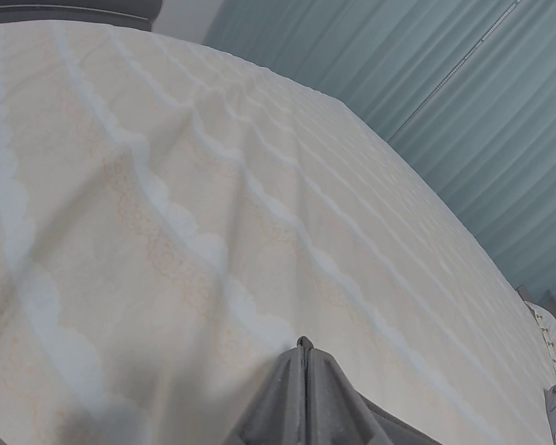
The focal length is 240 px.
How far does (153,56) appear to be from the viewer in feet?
0.867

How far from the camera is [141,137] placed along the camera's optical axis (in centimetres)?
15.5

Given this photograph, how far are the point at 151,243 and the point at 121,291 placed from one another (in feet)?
0.095

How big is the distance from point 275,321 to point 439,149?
4.646 feet

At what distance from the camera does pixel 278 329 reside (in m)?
0.116

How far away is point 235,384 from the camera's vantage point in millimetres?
87

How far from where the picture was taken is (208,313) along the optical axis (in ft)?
0.338

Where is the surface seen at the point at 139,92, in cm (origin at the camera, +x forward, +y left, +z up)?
(19.3, 13.1, 12.1)

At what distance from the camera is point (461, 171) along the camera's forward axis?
1088 millimetres

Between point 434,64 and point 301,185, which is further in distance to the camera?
point 434,64

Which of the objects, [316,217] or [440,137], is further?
[440,137]

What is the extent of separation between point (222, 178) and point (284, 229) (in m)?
0.059

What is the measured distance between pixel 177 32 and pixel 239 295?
219.2cm

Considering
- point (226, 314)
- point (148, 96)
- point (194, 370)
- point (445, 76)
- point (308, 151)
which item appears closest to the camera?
point (194, 370)

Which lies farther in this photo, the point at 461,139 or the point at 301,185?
the point at 461,139

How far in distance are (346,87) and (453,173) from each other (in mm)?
798

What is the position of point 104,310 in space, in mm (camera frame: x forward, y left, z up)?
(80, 69, -33)

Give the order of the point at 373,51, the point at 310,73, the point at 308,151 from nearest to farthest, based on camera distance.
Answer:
the point at 308,151
the point at 373,51
the point at 310,73

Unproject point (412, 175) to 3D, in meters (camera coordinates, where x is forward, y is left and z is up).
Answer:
(0.783, -0.485, 0.174)

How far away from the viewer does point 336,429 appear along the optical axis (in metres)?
0.049

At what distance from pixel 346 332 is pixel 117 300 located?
0.412 ft

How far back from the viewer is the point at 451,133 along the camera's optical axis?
1.060m

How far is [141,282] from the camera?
0.096m
